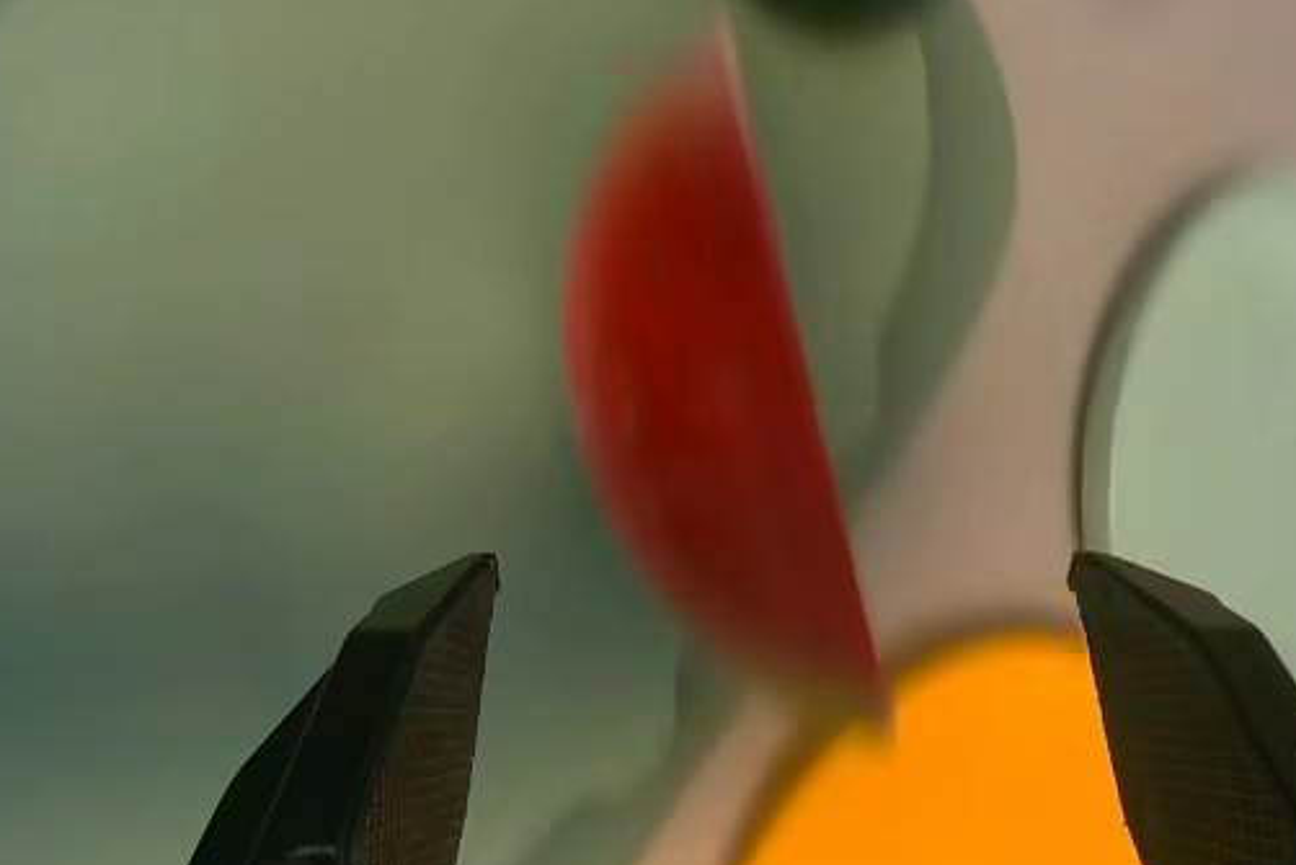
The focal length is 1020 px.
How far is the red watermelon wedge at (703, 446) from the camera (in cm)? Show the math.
Real size ≈ 13.1 cm
Endpoints: (625, 127), (759, 673)
Apparent size = √((759 - 625)² + (673 - 127)²) = 562 px
Depth = focal length × real size / apparent size = 1020 × 13.1 / 562 = 23.8 cm
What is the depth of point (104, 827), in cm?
18.4
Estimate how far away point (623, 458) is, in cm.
22.8
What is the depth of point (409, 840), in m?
0.097
